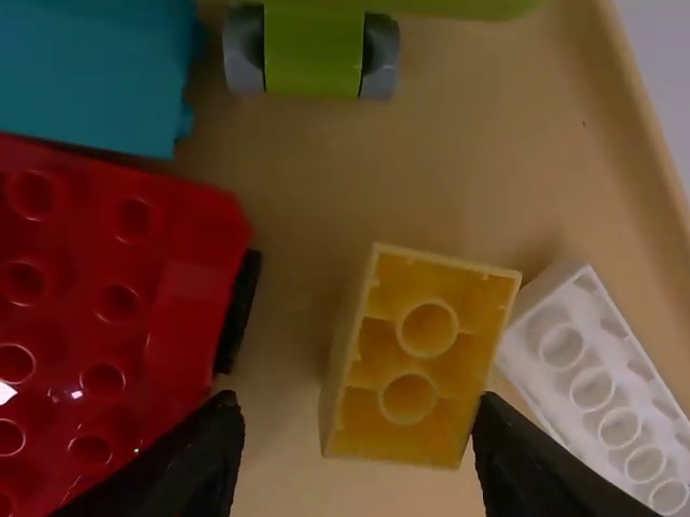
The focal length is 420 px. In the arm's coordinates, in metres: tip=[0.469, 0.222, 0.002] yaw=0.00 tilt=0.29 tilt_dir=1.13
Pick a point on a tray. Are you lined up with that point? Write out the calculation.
Tray: at (513, 155)
Spot straight below the gripper: (356, 415)
Offset right in the picture ≈ 0.041 m
Offset up in the picture ≈ 0.058 m
Picture right, in the arm's axes = (cos(yaw), sin(yaw)) = (cos(0.00), sin(0.00)) = (1.000, 0.000)
Picture up, in the arm's axes = (-sin(yaw), cos(yaw)) = (0.000, 1.000)
Move = offset right * picture right + offset up * picture up = 0.041 * (1.000, 0.000) + 0.058 * (0.000, 1.000) = (0.041, 0.058) m
New position = tip + move = (0.469, 0.222) + (0.041, 0.058) = (0.510, 0.280) m
Distance to move = sqrt(0.041^2 + 0.058^2) = 0.071 m
Lined up (within 0.02 m)? 0.071 >= 0.02, so no
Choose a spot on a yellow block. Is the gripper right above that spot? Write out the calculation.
Yellow block: at (417, 334)
Spot straight below the gripper: (356, 415)
Offset right in the picture ≈ 0.012 m
Offset up in the picture ≈ 0.021 m
Picture right, in the arm's axes = (cos(yaw), sin(yaw)) = (cos(0.00), sin(0.00)) = (1.000, 0.000)
Picture up, in the arm's axes = (-sin(yaw), cos(yaw)) = (0.000, 1.000)
Move = offset right * picture right + offset up * picture up = 0.012 * (1.000, 0.000) + 0.021 * (0.000, 1.000) = (0.012, 0.021) m
New position = tip + move = (0.469, 0.222) + (0.012, 0.021) = (0.481, 0.243) m
Distance to move = sqrt(0.012^2 + 0.021^2) = 0.024 m
Lined up (within 0.02 m)? 0.024 >= 0.02, so no
